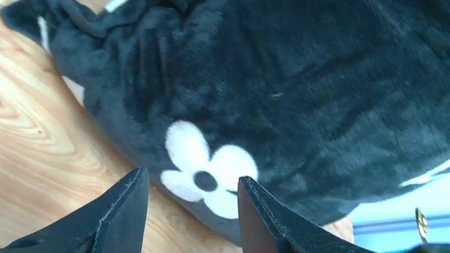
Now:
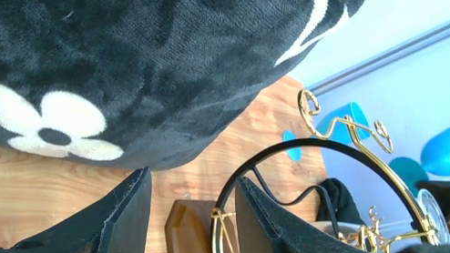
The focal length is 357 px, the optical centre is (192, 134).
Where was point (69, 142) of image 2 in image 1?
[213, 190]
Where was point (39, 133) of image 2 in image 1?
[196, 174]
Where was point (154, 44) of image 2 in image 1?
[329, 136]
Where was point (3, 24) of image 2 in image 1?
[227, 84]
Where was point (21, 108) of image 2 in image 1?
[197, 149]
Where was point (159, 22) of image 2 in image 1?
[343, 122]
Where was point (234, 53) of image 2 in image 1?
[382, 164]
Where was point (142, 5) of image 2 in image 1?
[336, 105]
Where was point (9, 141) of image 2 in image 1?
[164, 172]
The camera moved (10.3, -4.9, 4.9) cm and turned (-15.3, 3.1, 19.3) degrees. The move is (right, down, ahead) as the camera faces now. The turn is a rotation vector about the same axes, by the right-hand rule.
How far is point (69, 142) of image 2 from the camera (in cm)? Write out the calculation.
Same point in image 1: (213, 190)
Lens distortion: small
Corrected for the turn = (213, 190) rotated by (15.3, -3.1, -19.3) degrees = (195, 89)
Disparity in x = 195 − 69 = 126 px
Pixels from centre = 195 − 192 = 3 px
Depth = (focal length × move right − pixels from centre × move ahead) / disparity = (357 × 10.3 − 3 × 4.9) / 126 = (3677.1 − 14.7) / 126 = 3662.4 / 126 = 29.1 cm
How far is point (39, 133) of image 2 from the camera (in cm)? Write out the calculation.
Same point in image 1: (196, 174)
Lens distortion: small
Corrected for the turn = (196, 174) rotated by (15.3, -3.1, -19.3) degrees = (174, 80)
Disparity in x = 174 − 39 = 135 px
Pixels from centre = 174 − 192 = -18 px
Depth = (focal length × move right − pixels from centre × move ahead) / disparity = (357 × 10.3 − (-18) × 4.9) / 135 = (3677.1 − (-88.2)) / 135 = 3765.3 / 135 = 27.9 cm
